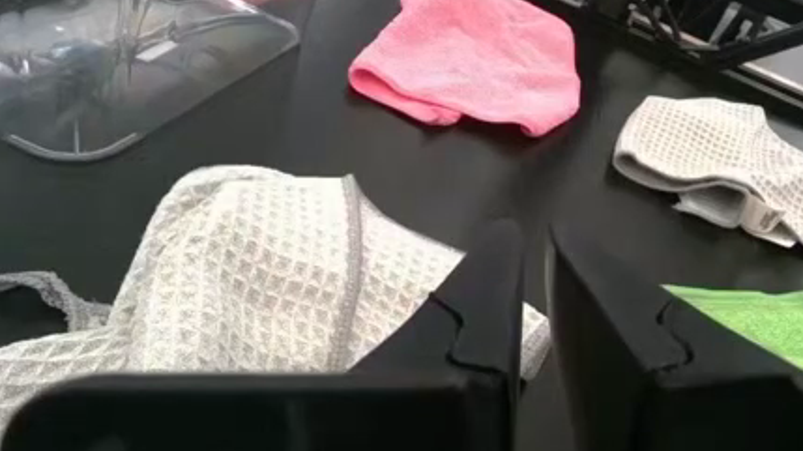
- TCP lateral offset to the white waffle-weave microfiber towel at column 702, row 150: 0.16 metres right
- required lateral move for the pink towel at column 468, row 57: left
